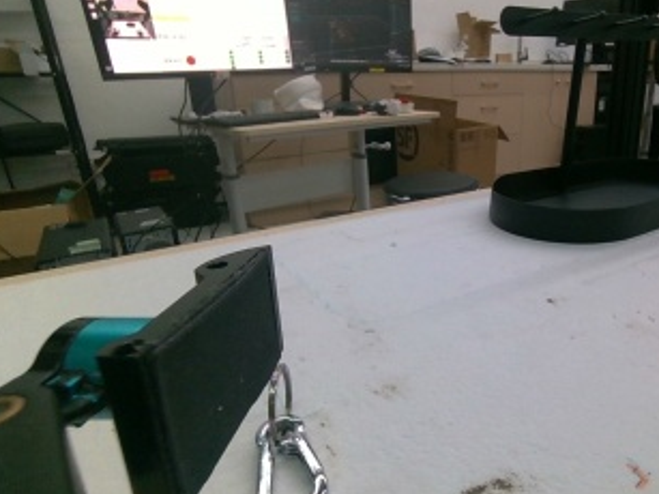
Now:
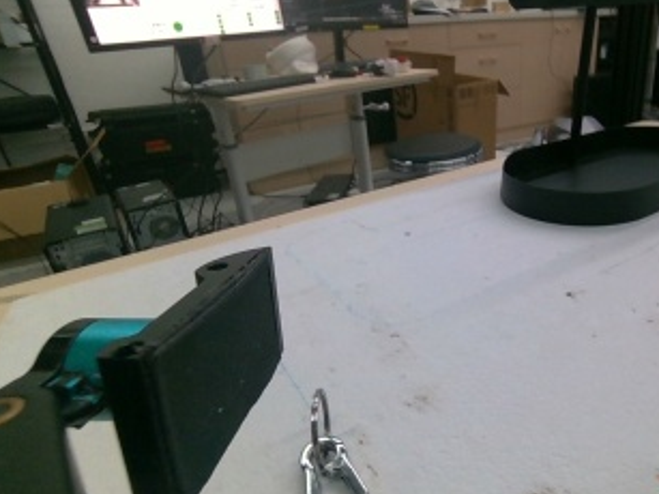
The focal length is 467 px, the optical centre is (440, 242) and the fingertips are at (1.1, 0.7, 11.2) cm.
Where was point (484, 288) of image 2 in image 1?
[464, 293]
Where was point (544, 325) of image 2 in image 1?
[522, 326]
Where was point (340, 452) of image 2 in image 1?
[298, 430]
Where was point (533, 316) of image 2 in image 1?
[512, 319]
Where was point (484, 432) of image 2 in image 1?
[451, 420]
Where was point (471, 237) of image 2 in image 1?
[456, 249]
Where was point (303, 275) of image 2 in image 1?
[285, 277]
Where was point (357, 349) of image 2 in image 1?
[330, 341]
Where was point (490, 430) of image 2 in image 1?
[458, 418]
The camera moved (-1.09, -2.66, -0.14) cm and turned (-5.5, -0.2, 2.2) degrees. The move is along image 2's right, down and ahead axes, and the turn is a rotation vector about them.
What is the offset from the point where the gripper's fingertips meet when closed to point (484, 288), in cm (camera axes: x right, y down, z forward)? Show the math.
Match in image 1: (464, 293)
Lens distortion: small
Corrected for the turn = (464, 293) rotated by (5.5, 0.2, -2.2) degrees = (467, 247)
Parallax in y = 247 - 288 = -41 px
Pixels from centre = 247 - 242 = 5 px
Depth = (focal length * move down - pixels from centre * move ahead) / parallax = (467 * (-2.66) - 5 * (-0.14)) / (-41) = (-1242.22 - (-0.7)) / (-41) = -1241.52 / (-41) = 30.3 cm
Right of the camera = (x - centre x) * depth / focal length = (484 - 440) * 30.3 / 467 = 2.9 cm
Down from the camera = (y - centre y) * depth / focal length = (288 - 242) * 30.3 / 467 = 3.0 cm
Offset = (right, down, depth) - fingertips = (2.9, 3.0, 30.3) - (1.1, 0.7, 11.2) = (1.8, 2.3, 19.1) cm
Would the fingertips close on that exact spot? no
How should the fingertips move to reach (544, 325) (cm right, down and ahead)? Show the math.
Match in image 1: (522, 326)
Lens distortion: small
Corrected for the turn = (522, 326) rotated by (5.5, 0.2, -2.2) degrees = (525, 277)
Parallax in y = 277 - 325 = -48 px
Pixels from centre = 277 - 242 = 35 px
Depth = (focal length * move down - pixels from centre * move ahead) / parallax = (467 * (-2.66) - 35 * (-0.14)) / (-48) = (-1242.22 - (-4.9)) / (-48) = -1237.32 / (-48) = 25.8 cm
Right of the camera = (x - centre x) * depth / focal length = (544 - 440) * 25.8 / 467 = 5.7 cm
Down from the camera = (y - centre y) * depth / focal length = (325 - 242) * 25.8 / 467 = 4.6 cm
Offset = (right, down, depth) - fingertips = (5.7, 4.6, 25.8) - (1.1, 0.7, 11.2) = (4.6, 3.9, 14.6) cm
Would the fingertips close on that exact spot? no
